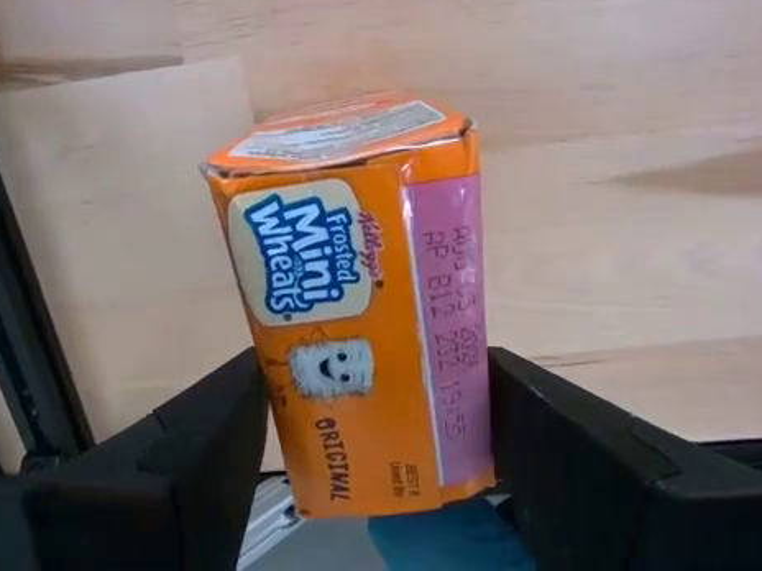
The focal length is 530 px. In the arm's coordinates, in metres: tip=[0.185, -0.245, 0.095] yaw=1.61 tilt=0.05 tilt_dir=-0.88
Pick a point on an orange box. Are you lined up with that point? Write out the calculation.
Orange box: at (355, 301)
Going straight down, the gripper lands at: (382, 372)
Gap right in the picture ≈ -0.005 m
Gap up in the picture ≈ 0.024 m
Picture right, in the arm's axes = (cos(yaw), sin(yaw)) = (cos(1.61), sin(1.61)) = (-0.039, 0.999)
Picture up, in the arm's axes = (-sin(yaw), cos(yaw)) = (-0.999, -0.039)
Move = gap right × picture right + gap up × picture up = -0.005 × (-0.039, 0.999) + 0.024 × (-0.999, -0.039) = (-0.024, -0.006) m
New position = tip + move = (0.185, -0.245) + (-0.024, -0.006) = (0.161, -0.251) m
Length of the move = √((-0.024)² + (-0.006)²) = 0.025 m
Lined up (within 0.02 m)? 0.025 ≥ 0.02, so no
